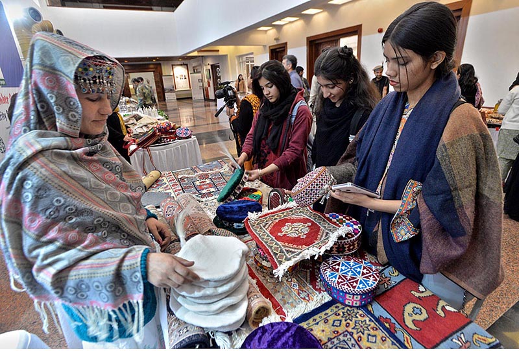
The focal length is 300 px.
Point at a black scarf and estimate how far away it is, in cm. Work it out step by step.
Position in the image: (272, 118)
Edges: (254, 155), (292, 87)
Size in pixels = √((292 - 254)² + (155 - 87)²) = 78 px
True size ≈ 49.1 cm
Distance from the camera = focal length · true size / size in pixels = 300 · 49.1 / 78 = 188.8 cm
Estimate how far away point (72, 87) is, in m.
0.760
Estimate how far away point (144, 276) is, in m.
0.728
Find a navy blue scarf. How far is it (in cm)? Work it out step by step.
Position in the image: (403, 161)
Edges: (389, 261), (438, 80)
Size in pixels = √((438 - 389)² + (261 - 80)²) = 188 px
True size ≈ 60.5 cm
Distance from the camera = focal length · true size / size in pixels = 300 · 60.5 / 188 = 96.5 cm
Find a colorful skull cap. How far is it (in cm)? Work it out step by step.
Position in the image: (96, 75)
Edges: (74, 73), (115, 78)
Size in pixels = √((115 - 74)² + (78 - 73)²) = 41 px
True size ≈ 11.1 cm
Distance from the camera = focal length · true size / size in pixels = 300 · 11.1 / 41 = 81.2 cm
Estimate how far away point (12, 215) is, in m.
0.693
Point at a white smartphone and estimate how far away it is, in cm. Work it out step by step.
Position in the image: (355, 189)
Edges: (333, 185), (379, 194)
Size in pixels = √((379 - 333)² + (194 - 185)²) = 47 px
True size ≈ 15.1 cm
Distance from the camera = focal length · true size / size in pixels = 300 · 15.1 / 47 = 96.4 cm
